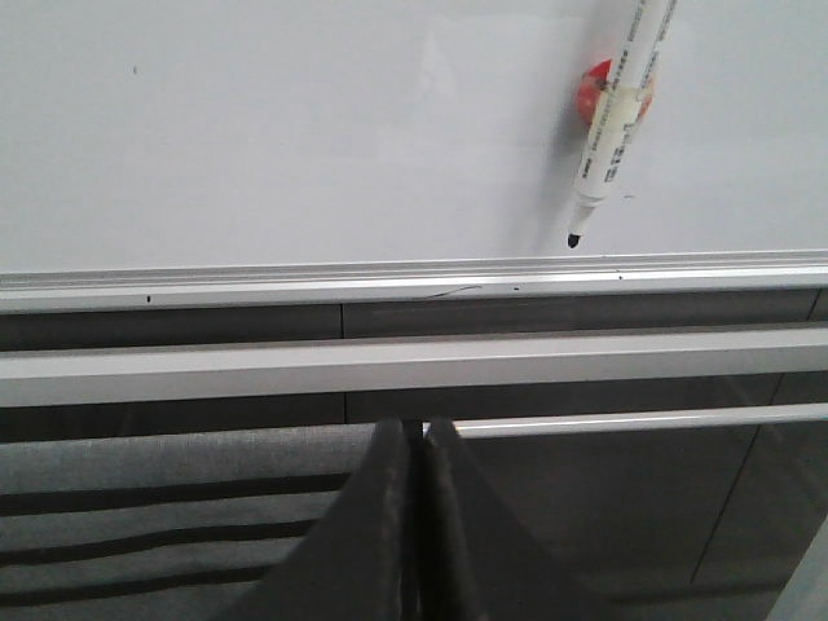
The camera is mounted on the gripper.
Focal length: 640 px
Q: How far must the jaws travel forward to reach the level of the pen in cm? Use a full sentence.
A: To be level with the pen, the gripper must still advance 14.2 centimetres.
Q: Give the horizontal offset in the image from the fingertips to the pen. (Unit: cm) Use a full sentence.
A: The arm's lateral step to align the jaws with the pen is 7.5 centimetres right.
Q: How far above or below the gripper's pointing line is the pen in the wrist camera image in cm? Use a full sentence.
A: In the gripper frame, the vertical correction needed to align with the pen is 4.5 centimetres up.
